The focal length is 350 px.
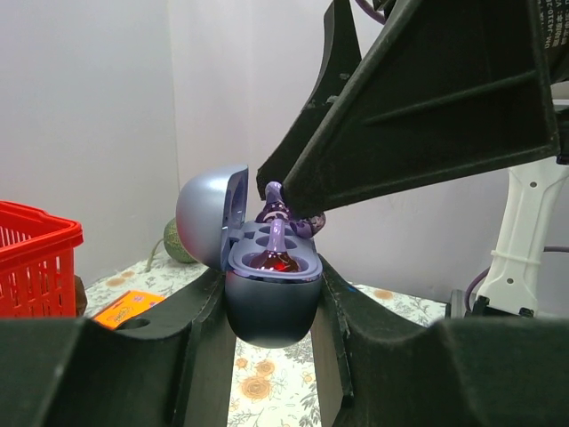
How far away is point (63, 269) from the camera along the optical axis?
0.425m

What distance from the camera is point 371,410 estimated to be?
62 mm

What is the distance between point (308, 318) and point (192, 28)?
0.926 meters

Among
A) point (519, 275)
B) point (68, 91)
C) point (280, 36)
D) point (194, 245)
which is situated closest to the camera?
point (194, 245)

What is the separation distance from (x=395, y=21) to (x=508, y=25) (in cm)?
3.3

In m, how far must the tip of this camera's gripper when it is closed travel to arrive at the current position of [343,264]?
0.723

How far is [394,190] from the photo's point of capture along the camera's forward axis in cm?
11.0

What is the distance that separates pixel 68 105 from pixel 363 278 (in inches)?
29.06

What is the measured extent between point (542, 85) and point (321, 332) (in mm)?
95

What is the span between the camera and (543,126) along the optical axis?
0.099m

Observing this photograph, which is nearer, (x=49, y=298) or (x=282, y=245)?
(x=282, y=245)

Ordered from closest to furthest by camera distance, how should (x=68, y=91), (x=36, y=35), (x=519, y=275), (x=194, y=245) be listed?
(x=194, y=245)
(x=519, y=275)
(x=36, y=35)
(x=68, y=91)

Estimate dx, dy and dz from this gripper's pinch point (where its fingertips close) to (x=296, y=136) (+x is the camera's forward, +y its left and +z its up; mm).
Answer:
(48, -12, 63)

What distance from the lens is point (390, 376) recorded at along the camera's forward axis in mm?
51

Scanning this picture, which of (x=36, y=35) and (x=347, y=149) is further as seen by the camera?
(x=36, y=35)

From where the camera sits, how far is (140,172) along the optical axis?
877 mm

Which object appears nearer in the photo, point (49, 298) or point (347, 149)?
point (347, 149)

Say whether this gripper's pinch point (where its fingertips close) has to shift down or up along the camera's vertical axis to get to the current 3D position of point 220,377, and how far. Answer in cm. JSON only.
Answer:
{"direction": "down", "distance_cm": 3.0}

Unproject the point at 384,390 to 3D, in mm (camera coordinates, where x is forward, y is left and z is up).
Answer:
(55, -17, -28)

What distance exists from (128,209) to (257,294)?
0.855 m

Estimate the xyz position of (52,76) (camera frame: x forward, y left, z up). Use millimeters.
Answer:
(653, 426, 267)

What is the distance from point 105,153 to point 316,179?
791 millimetres

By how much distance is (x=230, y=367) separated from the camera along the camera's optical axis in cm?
12.7

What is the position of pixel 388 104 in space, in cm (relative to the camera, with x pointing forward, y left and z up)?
(10.7, -3.4, 3.5)

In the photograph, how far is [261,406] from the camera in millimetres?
468

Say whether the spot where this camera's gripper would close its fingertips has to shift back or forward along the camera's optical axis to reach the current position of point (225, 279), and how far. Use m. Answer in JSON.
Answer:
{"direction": "back", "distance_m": 0.040}

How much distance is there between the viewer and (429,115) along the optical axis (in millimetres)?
108
